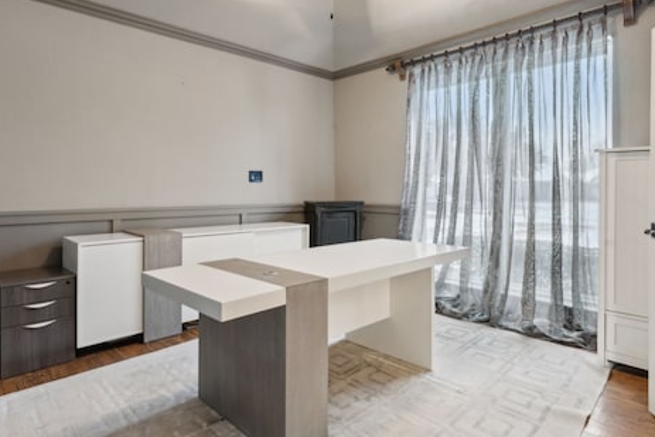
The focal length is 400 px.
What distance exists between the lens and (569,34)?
3053 millimetres

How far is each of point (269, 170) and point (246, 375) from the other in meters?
2.77

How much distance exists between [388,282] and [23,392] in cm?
226

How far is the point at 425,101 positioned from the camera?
3.97m

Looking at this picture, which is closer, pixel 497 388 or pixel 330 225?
pixel 497 388

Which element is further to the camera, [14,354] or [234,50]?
[234,50]

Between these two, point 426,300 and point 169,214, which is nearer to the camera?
point 426,300

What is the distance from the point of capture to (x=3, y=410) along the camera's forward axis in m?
2.19

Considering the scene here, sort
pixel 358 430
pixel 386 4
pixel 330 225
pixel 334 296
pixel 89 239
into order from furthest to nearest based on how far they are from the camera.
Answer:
1. pixel 330 225
2. pixel 386 4
3. pixel 89 239
4. pixel 334 296
5. pixel 358 430

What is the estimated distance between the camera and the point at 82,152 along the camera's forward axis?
315cm

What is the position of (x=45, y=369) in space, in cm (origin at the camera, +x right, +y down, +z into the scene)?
(-182, 97, 269)

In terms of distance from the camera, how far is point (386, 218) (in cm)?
448

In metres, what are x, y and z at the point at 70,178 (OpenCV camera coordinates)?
(-1.97, -0.31, 3.11)

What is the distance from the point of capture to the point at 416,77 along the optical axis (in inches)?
159

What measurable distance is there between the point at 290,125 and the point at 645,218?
3.33 metres

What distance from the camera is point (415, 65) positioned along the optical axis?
403 cm

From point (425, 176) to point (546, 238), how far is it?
4.09ft

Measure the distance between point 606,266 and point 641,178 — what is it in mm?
602

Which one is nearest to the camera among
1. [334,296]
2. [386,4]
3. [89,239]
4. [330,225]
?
[334,296]

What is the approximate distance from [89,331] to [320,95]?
3387 mm

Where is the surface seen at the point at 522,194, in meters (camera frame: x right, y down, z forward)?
(1.62, -0.21, 3.34)

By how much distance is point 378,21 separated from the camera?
12.7 ft

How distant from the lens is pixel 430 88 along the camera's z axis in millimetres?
3922
